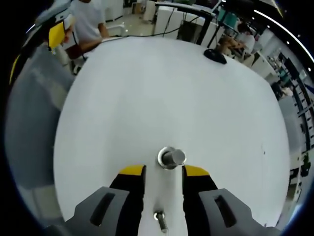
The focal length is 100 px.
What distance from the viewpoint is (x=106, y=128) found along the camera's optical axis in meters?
0.172

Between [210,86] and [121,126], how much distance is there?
24.5cm

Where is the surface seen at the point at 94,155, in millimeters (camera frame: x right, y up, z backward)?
(-116, -62, -149)

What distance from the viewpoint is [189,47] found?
329 millimetres

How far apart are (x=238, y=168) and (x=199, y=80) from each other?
24.9cm

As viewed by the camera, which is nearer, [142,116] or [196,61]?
[142,116]

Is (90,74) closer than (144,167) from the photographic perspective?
No

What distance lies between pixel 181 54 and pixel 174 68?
90mm

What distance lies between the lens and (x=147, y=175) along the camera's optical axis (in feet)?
0.499

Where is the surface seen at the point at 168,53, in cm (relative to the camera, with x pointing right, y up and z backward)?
(2.6, 21.1, -28.3)

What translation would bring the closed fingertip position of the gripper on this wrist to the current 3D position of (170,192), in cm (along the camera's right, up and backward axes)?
(1.3, -6.1, -2.0)

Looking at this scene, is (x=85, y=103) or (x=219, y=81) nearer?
(x=85, y=103)

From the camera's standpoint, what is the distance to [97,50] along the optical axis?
0.856 ft

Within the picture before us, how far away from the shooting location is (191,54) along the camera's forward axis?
30.5cm

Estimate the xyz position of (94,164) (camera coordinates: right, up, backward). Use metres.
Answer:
(-0.114, -0.077, -0.143)

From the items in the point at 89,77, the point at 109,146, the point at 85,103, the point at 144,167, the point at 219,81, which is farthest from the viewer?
the point at 219,81

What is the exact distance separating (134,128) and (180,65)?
0.217 metres

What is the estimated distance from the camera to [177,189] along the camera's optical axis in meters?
0.149

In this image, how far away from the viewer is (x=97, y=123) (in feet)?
0.562

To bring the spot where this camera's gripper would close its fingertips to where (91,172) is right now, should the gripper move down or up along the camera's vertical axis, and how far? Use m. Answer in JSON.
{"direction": "down", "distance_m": 0.030}

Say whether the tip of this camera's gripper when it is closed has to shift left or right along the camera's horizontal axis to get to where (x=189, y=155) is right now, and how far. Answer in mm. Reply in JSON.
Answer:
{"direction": "right", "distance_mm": 50}

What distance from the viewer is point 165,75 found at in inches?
9.45

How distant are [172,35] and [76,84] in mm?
1965

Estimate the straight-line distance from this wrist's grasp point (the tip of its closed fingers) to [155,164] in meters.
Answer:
0.040

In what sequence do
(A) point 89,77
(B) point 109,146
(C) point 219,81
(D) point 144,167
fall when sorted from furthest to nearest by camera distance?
(C) point 219,81 > (A) point 89,77 > (B) point 109,146 > (D) point 144,167

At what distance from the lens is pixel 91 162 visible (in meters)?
0.143

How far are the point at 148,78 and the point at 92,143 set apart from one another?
0.181 meters
